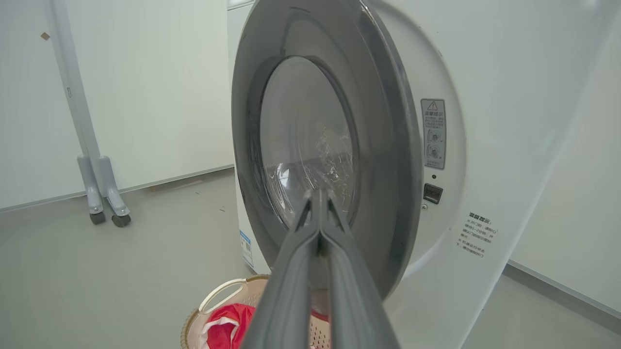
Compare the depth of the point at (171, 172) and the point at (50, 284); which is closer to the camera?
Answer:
The point at (50, 284)
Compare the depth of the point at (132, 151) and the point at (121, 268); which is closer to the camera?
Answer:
The point at (121, 268)
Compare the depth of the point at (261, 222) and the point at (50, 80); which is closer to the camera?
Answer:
The point at (261, 222)
